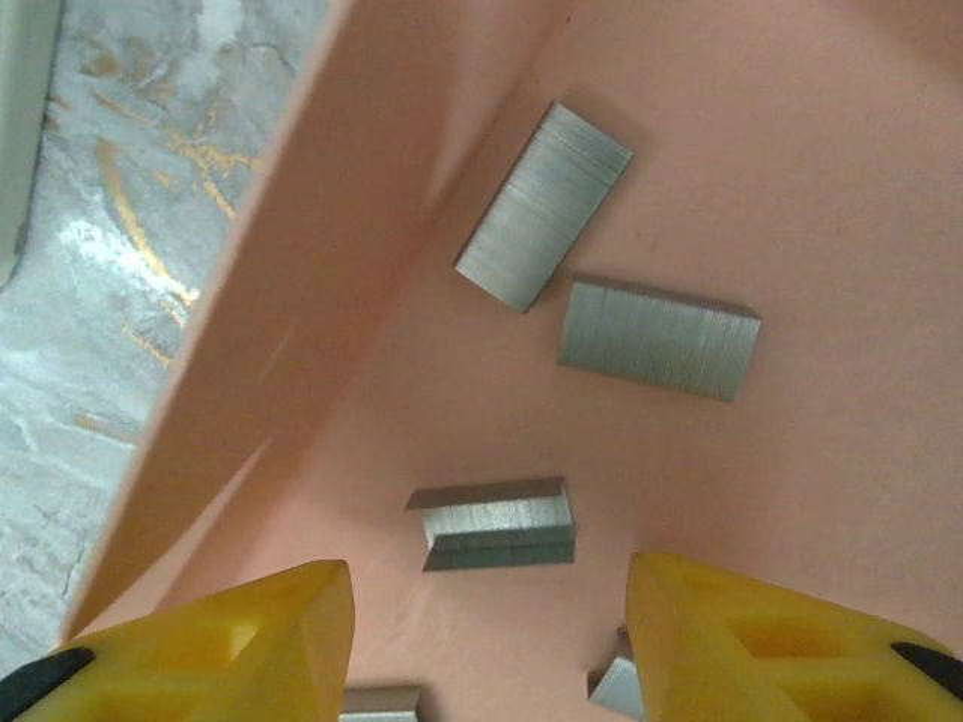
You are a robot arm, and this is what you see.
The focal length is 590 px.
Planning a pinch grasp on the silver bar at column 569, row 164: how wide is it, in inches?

Around 0.5 inches

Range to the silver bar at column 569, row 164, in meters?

Around 0.077 meters

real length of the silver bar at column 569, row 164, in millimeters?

Around 25 millimeters

